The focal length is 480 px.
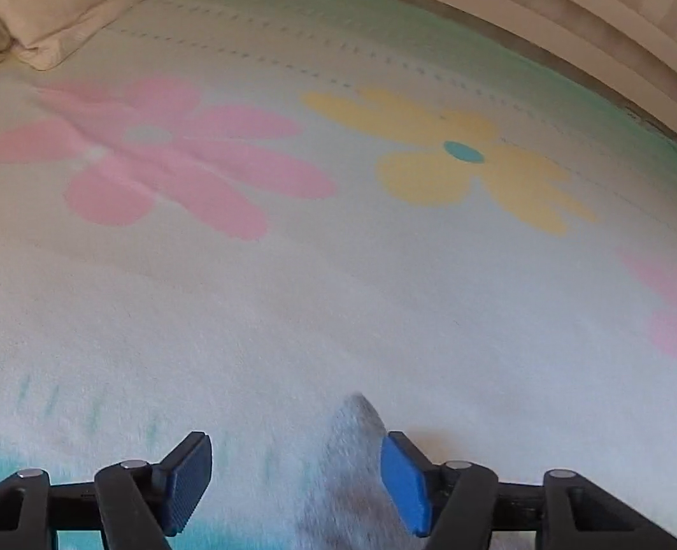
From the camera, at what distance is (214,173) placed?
37.0cm

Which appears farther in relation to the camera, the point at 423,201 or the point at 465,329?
the point at 423,201

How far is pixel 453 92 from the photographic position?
0.651 m

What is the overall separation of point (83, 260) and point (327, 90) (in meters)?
0.357

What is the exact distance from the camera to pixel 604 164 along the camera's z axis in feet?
2.261

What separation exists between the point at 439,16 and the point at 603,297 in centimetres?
86.3

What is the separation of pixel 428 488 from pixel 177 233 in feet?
0.858

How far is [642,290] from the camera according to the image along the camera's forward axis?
0.462 m

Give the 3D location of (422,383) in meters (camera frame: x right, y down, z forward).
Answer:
(0.053, 0.066, 0.289)

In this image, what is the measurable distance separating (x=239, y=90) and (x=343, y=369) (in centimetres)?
33.8

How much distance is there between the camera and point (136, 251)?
0.964ft

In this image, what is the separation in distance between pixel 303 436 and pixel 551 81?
100.4 centimetres

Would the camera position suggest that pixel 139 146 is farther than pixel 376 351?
Yes

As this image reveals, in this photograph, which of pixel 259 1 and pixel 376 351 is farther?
pixel 259 1

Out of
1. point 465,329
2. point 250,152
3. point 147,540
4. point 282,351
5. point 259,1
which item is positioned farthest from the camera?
point 259,1

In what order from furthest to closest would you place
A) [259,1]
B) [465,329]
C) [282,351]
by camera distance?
[259,1], [465,329], [282,351]

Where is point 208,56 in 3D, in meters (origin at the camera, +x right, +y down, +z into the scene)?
(-0.150, -0.269, 0.519)

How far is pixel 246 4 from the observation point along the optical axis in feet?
2.304

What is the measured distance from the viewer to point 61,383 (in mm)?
218

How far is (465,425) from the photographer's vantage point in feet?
0.910

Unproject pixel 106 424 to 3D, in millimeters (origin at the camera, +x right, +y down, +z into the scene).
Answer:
(-116, 73, 211)

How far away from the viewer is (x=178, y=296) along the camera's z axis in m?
0.280

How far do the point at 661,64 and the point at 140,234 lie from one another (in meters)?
1.328
